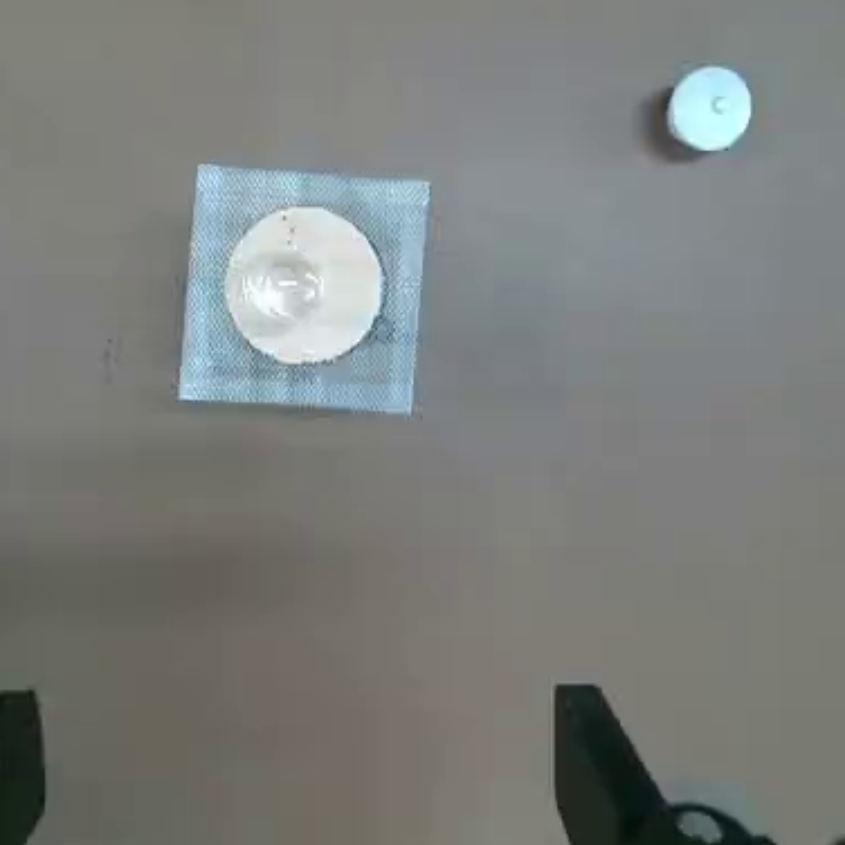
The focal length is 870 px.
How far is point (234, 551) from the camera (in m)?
0.61
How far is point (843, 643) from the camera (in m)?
0.61
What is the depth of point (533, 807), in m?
0.62
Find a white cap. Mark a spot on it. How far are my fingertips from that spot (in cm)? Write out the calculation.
Where the fingertips would meet: at (305, 692), depth: about 15.6 cm
White cap: at (709, 108), depth: about 54.6 cm
Ahead = object depth - fingertip depth = 54.6 - 15.6 = 39.0 cm
Right of the fingertips: about 23.3 cm
Down from the fingertips: about -23.1 cm
Total distance = sqrt(ahead^2 + right^2 + down^2) = sqrt(39.0^2 + 23.3^2 + (-23.1)^2) = 51.0 cm
